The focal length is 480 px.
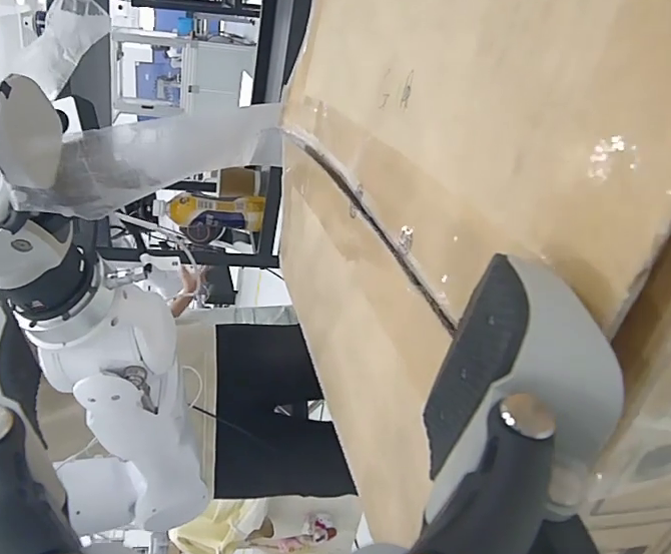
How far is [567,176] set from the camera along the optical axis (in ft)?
0.369

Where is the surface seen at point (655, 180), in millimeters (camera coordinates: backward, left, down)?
(-94, -58, -17)

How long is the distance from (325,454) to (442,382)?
2.472 feet

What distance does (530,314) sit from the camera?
93 mm

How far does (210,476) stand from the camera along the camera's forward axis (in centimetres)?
75.6

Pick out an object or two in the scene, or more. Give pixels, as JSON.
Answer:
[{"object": "box", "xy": [541, 65]}]

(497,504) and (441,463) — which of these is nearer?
(497,504)

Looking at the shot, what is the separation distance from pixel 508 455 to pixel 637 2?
0.089 metres

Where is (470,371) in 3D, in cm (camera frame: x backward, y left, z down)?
(-9.7, -2.4, 1.9)

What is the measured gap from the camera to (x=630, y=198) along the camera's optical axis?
99 mm

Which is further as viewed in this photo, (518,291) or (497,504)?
(518,291)

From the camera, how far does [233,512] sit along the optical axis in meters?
1.210

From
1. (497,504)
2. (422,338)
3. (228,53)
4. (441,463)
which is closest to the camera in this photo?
(497,504)

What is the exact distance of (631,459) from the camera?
11.9 cm

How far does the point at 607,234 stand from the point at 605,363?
0.029 metres

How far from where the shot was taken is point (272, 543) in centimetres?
121.8

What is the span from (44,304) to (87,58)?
0.536 m

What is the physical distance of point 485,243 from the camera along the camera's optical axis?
0.445ft
